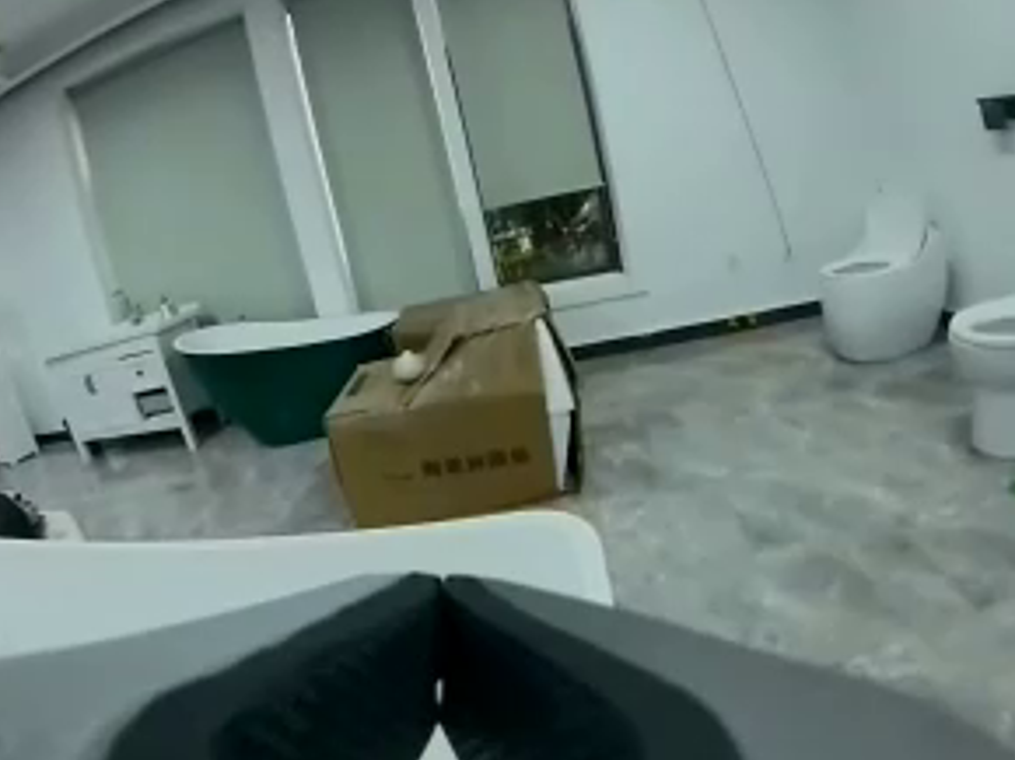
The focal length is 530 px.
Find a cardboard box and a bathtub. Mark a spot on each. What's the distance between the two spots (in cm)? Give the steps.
Cardboard box: pixel (449, 425), depth ≈ 165.8 cm
Bathtub: pixel (285, 387), depth ≈ 263.3 cm
Offset across the image ≈ 83.9 cm
Depth offset = 263.3 − 165.8 = 97.5 cm
Total distance = √(offset across the image² + depth offset²) = √(83.9² + 97.5²) = 128.6 cm
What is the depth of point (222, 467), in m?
2.67
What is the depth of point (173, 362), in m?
2.99
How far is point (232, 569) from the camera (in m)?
0.83
